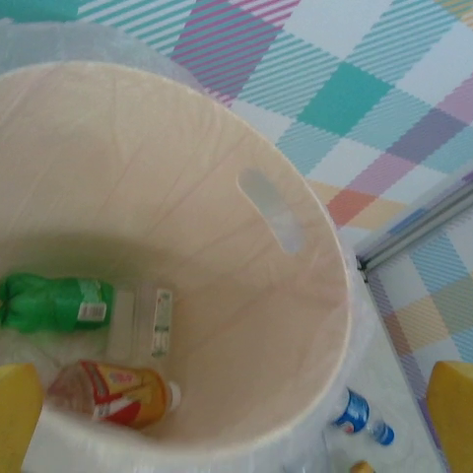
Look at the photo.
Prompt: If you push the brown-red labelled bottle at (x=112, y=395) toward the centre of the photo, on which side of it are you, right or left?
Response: Left.

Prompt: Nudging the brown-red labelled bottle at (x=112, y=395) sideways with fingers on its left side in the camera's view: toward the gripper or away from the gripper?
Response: Toward the gripper.

